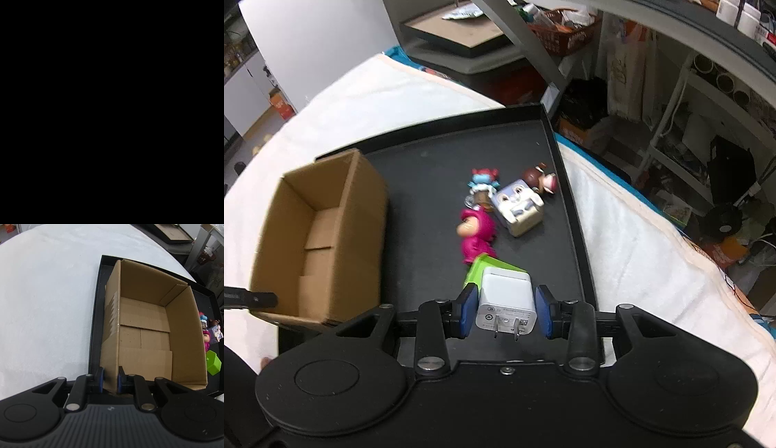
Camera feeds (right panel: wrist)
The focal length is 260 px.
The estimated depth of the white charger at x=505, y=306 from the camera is 124 mm.
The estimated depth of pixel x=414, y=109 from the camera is 427 mm.
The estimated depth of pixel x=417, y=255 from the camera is 296 mm.
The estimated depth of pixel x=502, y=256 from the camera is 287 mm.
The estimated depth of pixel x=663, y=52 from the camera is 449 mm.
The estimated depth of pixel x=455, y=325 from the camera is 93 mm.
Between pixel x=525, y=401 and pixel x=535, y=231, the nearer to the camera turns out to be pixel x=525, y=401.
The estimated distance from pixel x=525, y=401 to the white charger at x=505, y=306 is 79 mm.
